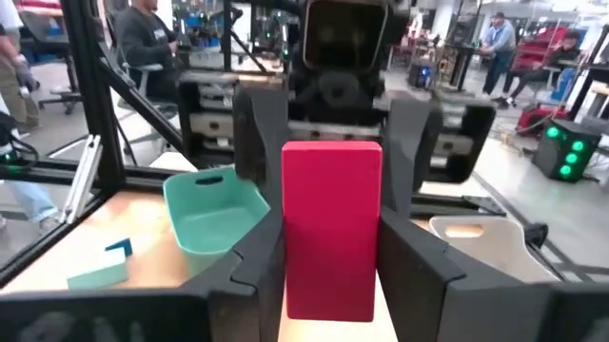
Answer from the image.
Is it the case that the point at (235, 147) lies farther from the camera than the red block at (333, 228)?
Yes.
Is it the case that the point at (600, 75) lies farther from the camera than the point at (322, 198)?
Yes.
Is it the case that the point at (536, 120) lies farther from the camera than the point at (539, 29)?
No.
Is it the case that the point at (273, 290) lies farther from the camera than the point at (514, 265)?
No.
How far from the point at (322, 198) is the red block at (333, 228)?
1.0 centimeters.
